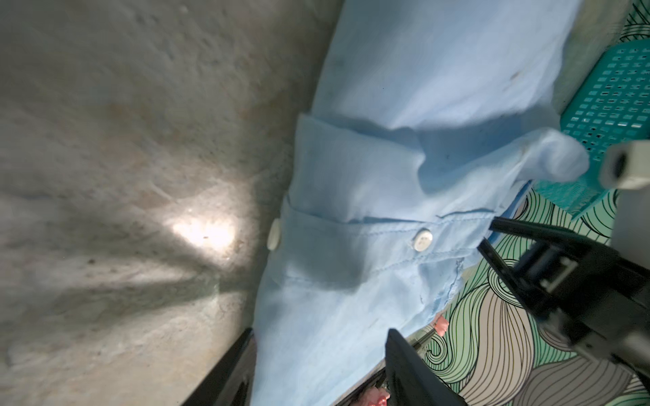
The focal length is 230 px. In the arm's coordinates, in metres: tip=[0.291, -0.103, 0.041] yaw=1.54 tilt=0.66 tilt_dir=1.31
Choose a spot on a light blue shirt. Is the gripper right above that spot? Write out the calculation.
Light blue shirt: pixel (416, 58)
Spot straight below the gripper: (306, 322)
Gap right in the image ≈ 0.036 m
Gap up in the image ≈ 0.091 m
Image right, in the arm's axes = (cos(yaw), sin(yaw)) = (cos(1.54), sin(1.54)) = (0.031, 1.000)
Image up, in the arm's axes = (-sin(yaw), cos(yaw)) = (-1.000, 0.031)
Move = gap right × image right + gap up × image up = 0.036 × (0.031, 1.000) + 0.091 × (-1.000, 0.031) = (-0.090, 0.039) m
New position = tip + move = (0.291, -0.103) + (-0.090, 0.039) = (0.201, -0.064) m
Distance to move = √((-0.090)² + 0.039²) = 0.098 m
Lined up (within 0.02 m)? 0.098 ≥ 0.02, so no
